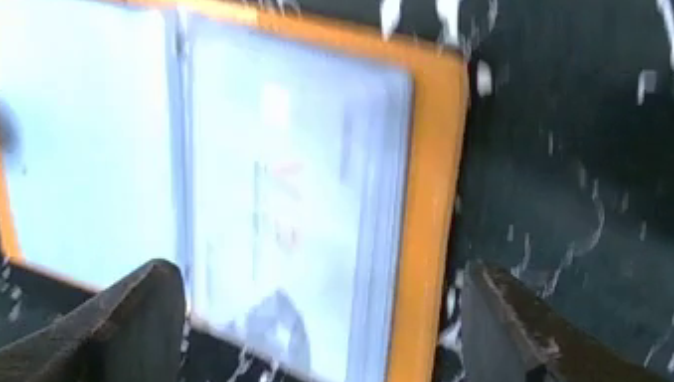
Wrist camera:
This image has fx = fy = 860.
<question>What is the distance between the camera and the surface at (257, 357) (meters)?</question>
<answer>0.269m</answer>
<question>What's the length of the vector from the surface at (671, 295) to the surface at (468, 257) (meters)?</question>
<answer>0.049m</answer>
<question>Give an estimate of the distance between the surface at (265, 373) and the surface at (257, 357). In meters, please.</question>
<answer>0.006m</answer>
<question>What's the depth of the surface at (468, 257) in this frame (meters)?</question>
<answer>0.212m</answer>
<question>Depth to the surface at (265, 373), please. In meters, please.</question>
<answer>0.269m</answer>
